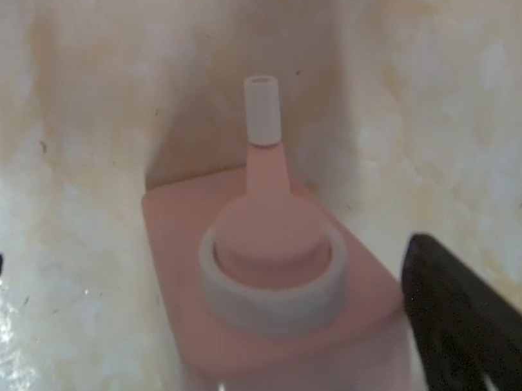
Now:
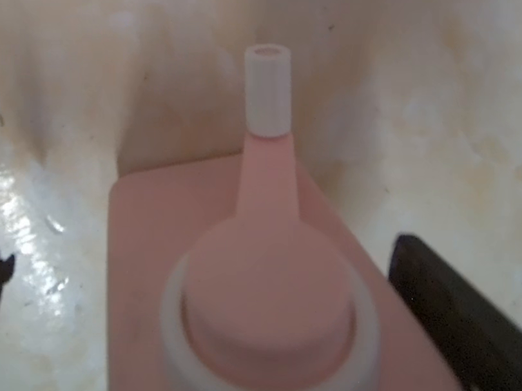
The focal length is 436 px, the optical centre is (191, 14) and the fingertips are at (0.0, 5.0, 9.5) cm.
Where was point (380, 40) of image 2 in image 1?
[336, 82]
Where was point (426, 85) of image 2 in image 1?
[374, 119]
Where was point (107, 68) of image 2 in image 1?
[129, 106]
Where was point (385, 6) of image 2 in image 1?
[338, 56]
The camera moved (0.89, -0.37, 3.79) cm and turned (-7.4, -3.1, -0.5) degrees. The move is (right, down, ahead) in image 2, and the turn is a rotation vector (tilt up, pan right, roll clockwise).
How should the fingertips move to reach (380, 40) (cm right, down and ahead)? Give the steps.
Match in image 1: (336, 82)
Lens distortion: small
Corrected for the turn = (336, 82) rotated by (7.4, 3.1, 0.5) degrees = (360, 27)
Disparity in x = 360 − 380 = -20 px
Pixels from centre = 360 − 191 = 169 px
Depth = (focal length × move right − pixels from centre × move ahead) / disparity = (436 × 0.89 − 169 × 3.79) / (-20) = (388.04 − 640.51) / (-20) = -252.47 / (-20) = 12.6 cm
Right of the camera = (x − centre x) × depth / focal length = (380 − 191) × 12.6 / 436 = 5.5 cm
Down from the camera = (y − centre y) × depth / focal length = (40 − 14) × 12.6 / 436 = 0.8 cm
From the fingertips = (right, down, depth) − fingertips = (5.5, 0.8, 12.6) − (0.0, 5.0, 9.5) = (5.5, -4.2, 3.1) cm
Is that point where the fingertips would close? no
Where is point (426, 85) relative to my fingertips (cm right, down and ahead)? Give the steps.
Match in image 1: (374, 119)
Lens distortion: small
Corrected for the turn = (374, 119) rotated by (7.4, 3.1, 0.5) degrees = (397, 64)
Disparity in x = 397 − 426 = -29 px
Pixels from centre = 397 − 191 = 206 px
Depth = (focal length × move right − pixels from centre × move ahead) / disparity = (436 × 0.89 − 206 × 3.79) / (-29) = (388.04 − 780.74) / (-29) = -392.7 / (-29) = 13.5 cm
Right of the camera = (x − centre x) × depth / focal length = (426 − 191) × 13.5 / 436 = 7.3 cm
Down from the camera = (y − centre y) × depth / focal length = (85 − 14) × 13.5 / 436 = 2.2 cm
From the fingertips = (right, down, depth) − fingertips = (7.3, 2.2, 13.5) − (0.0, 5.0, 9.5) = (7.3, -2.8, 4.0) cm
Is that point where the fingertips would close? no
